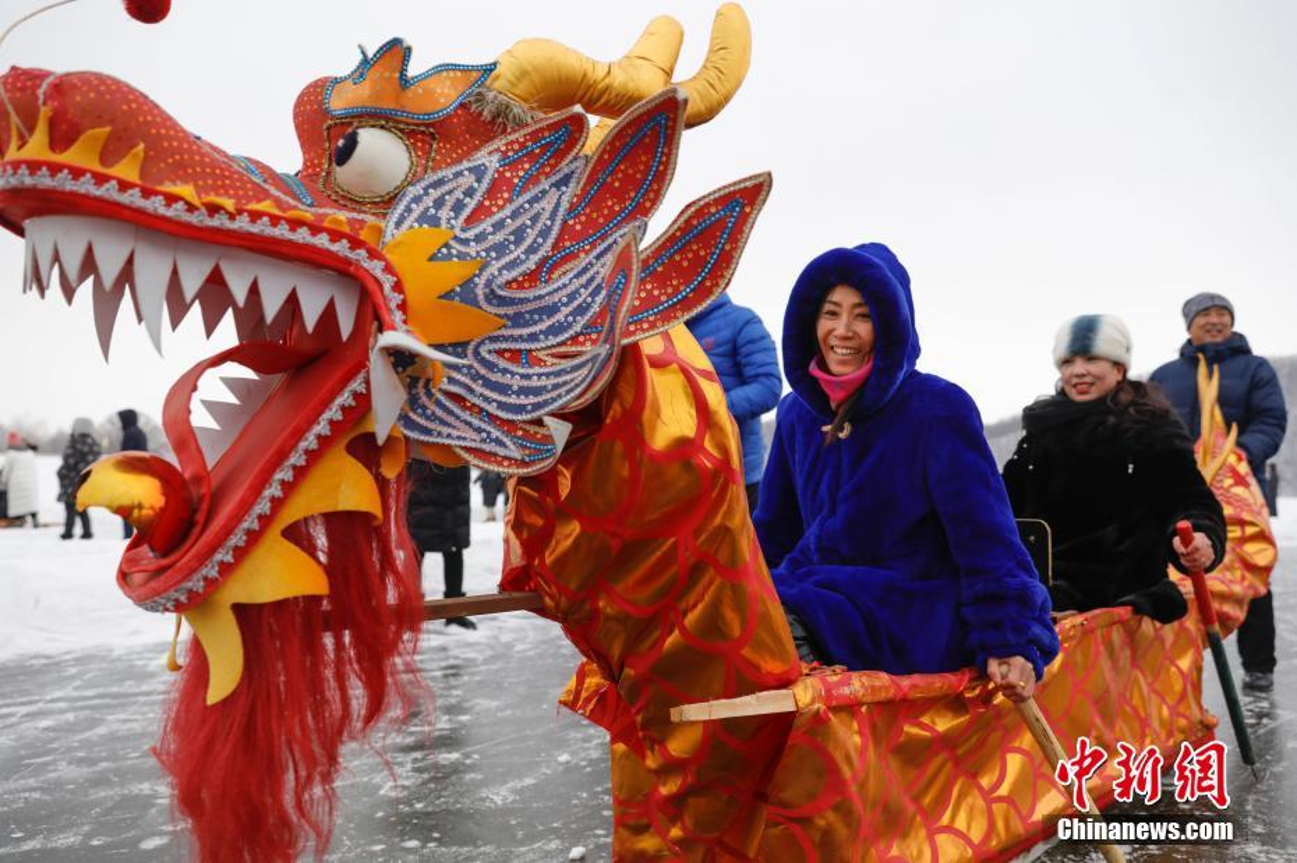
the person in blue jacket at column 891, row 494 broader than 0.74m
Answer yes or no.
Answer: no
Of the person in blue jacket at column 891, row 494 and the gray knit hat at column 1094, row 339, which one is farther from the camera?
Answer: the gray knit hat
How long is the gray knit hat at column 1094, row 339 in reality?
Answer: 0.23m
